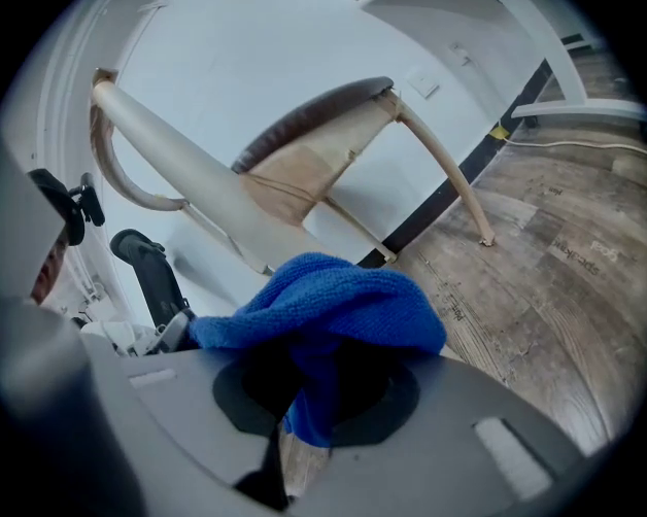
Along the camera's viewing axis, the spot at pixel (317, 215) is 54.7 cm out.
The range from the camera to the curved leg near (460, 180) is 21.3 cm.
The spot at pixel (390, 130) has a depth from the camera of 37.9 cm.
